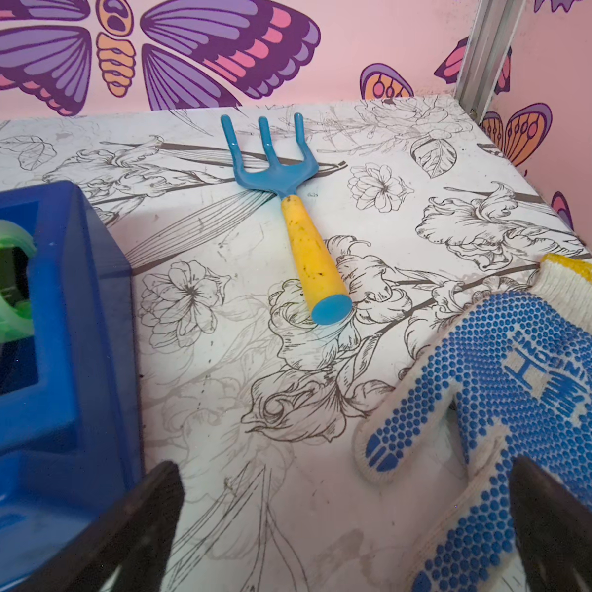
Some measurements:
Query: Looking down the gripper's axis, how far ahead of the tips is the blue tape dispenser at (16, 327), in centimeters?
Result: 4.8 centimeters more.
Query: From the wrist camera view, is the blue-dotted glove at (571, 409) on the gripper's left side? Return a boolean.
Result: false
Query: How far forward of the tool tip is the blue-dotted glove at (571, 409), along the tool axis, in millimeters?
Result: I'd say 68 millimeters.
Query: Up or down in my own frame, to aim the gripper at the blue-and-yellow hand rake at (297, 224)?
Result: You'd move up.
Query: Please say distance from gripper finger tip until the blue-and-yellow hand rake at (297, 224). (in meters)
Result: I estimate 0.165 meters.
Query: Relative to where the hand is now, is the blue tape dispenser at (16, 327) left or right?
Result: Pretty sure it's left.
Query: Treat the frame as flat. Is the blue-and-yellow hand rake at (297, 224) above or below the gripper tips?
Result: In the frame, the blue-and-yellow hand rake at (297, 224) is above the gripper tips.
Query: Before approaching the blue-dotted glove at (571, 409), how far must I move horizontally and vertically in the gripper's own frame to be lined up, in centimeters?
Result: It's 11.8 centimeters to the right and 4.2 centimeters down.
